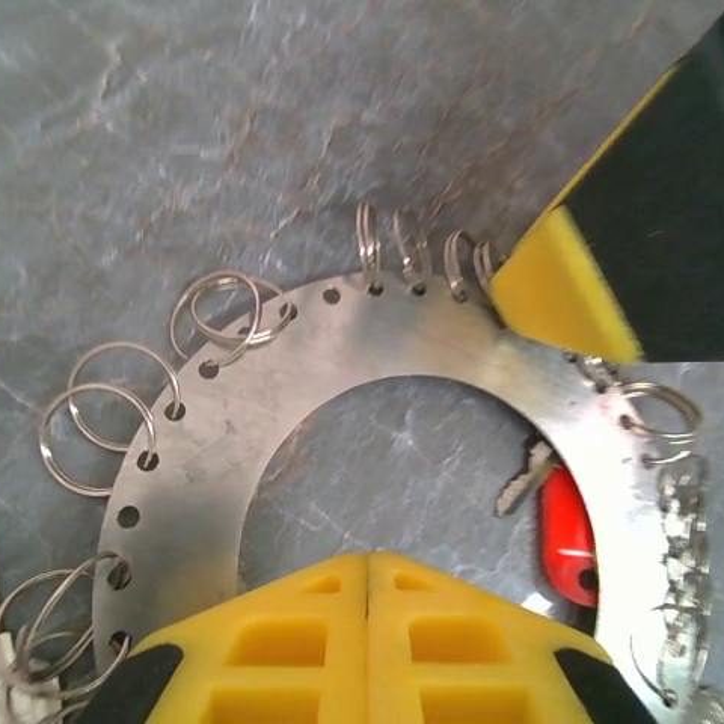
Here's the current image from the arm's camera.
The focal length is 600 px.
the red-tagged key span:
3.2 centimetres.
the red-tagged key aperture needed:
1.2 centimetres.
